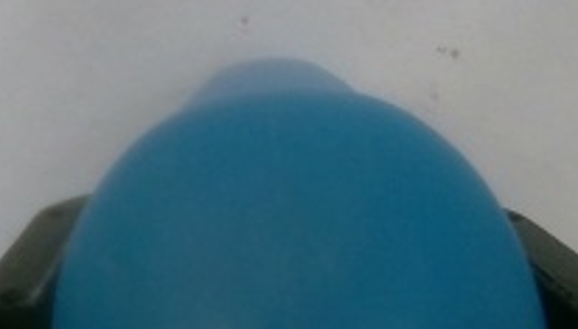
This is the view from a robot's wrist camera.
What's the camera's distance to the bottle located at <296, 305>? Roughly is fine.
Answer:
~7 cm.
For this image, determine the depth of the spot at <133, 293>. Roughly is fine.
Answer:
~7 cm.
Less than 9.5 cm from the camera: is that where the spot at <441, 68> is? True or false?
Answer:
False.
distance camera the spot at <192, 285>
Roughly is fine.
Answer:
~7 cm.
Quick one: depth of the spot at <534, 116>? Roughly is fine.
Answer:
~22 cm.
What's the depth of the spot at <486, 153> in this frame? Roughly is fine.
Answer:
~22 cm.
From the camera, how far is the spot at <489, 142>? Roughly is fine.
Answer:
~22 cm.
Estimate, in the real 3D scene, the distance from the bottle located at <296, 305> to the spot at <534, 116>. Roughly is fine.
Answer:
~17 cm.
